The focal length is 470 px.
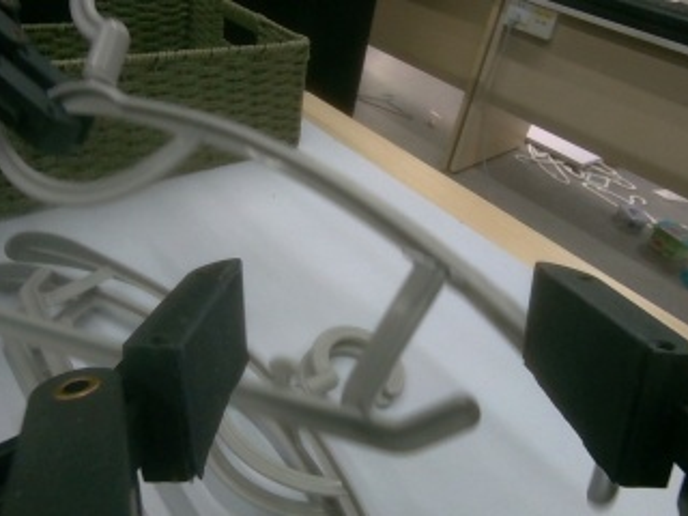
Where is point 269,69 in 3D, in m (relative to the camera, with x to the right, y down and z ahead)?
(-0.073, -0.186, 0.462)

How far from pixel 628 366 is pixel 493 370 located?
28.1 cm

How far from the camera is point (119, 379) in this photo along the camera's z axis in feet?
0.210

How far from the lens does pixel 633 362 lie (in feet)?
0.229

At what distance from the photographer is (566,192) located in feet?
6.663

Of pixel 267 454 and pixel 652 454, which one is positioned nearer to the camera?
pixel 652 454

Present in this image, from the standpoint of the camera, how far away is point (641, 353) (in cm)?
6.8

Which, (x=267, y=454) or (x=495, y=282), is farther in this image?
(x=495, y=282)

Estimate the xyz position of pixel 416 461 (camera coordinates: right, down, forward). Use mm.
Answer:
(43, 120, 275)

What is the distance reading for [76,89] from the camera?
202 millimetres

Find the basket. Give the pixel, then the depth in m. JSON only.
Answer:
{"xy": [211, 54], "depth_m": 0.413}

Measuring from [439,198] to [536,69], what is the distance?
1303mm

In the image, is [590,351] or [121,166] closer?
[590,351]

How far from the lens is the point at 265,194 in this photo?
1.518 feet

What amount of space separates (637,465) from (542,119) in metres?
1.761

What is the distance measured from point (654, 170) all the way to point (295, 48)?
140.1cm

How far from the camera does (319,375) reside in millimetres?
291

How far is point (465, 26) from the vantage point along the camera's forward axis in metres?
1.693
